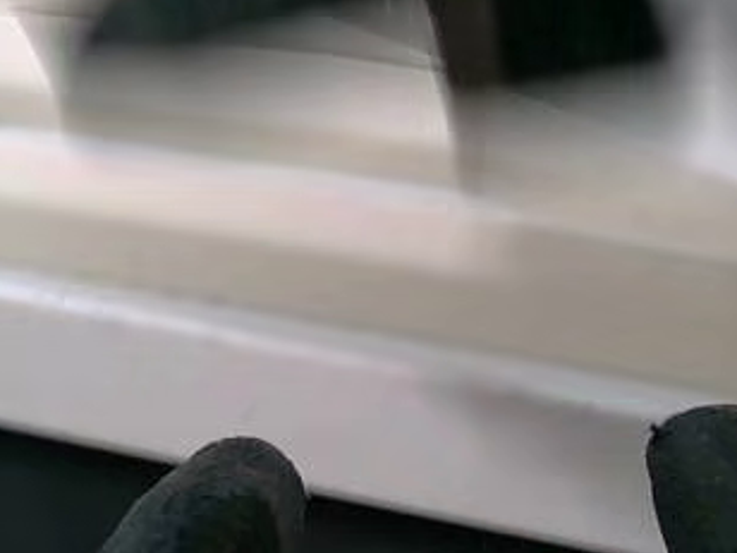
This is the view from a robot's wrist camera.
- the surface at (x=75, y=314) observed depth: 6.9 inches
- range the surface at (x=396, y=367) to the surface at (x=94, y=345): 2.2 inches
- farther target (the surface at (x=443, y=374), the surface at (x=197, y=472)): the surface at (x=443, y=374)
- straight-line distance the surface at (x=443, y=374) to the surface at (x=707, y=537): 3.3 inches
